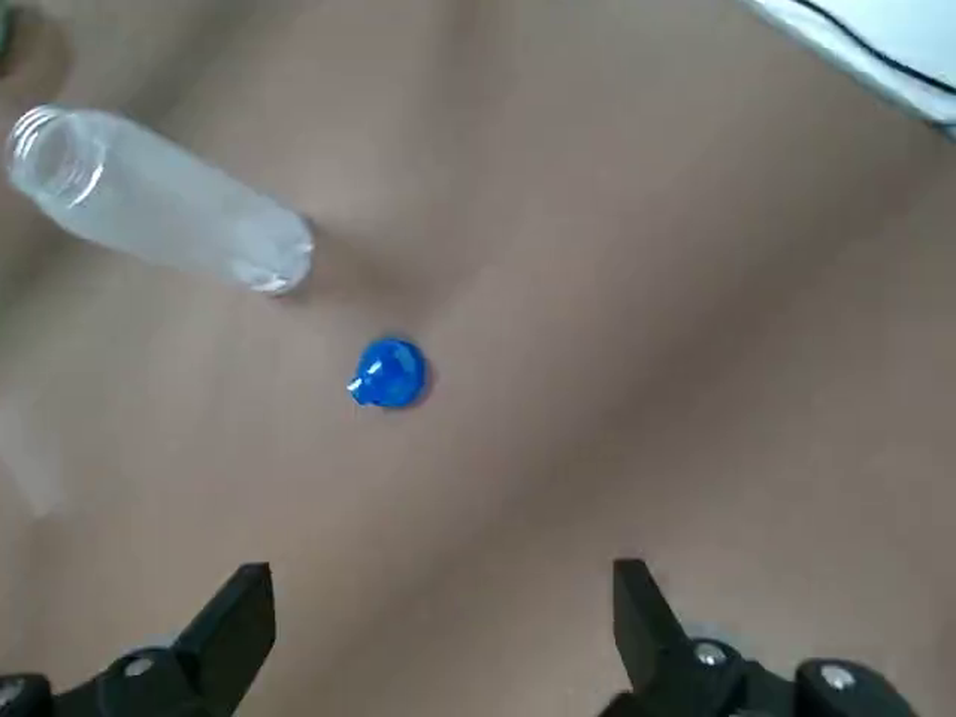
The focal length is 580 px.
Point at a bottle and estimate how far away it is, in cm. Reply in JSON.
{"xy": [111, 179], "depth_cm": 37.4}
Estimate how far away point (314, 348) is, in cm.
55.9
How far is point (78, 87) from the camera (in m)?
0.68
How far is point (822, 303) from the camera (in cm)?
43.2
